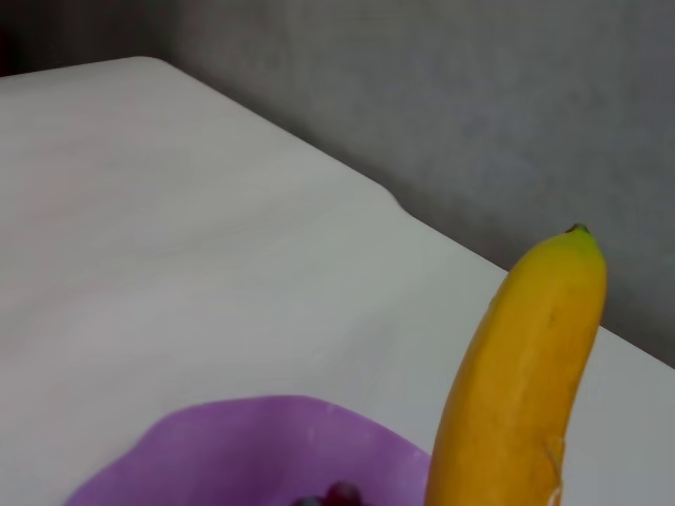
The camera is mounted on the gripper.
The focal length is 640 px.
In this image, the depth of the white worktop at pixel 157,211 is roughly 23.5 inches.
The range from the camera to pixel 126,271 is 20.4 inches.
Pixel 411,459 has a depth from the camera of 13.9 inches.
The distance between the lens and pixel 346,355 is 19.5 inches.
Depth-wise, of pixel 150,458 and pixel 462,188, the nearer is pixel 150,458.
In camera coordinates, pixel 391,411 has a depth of 18.1 inches.
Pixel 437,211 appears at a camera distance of 28.4 inches.
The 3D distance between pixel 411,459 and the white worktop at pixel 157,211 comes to 14.1 inches.
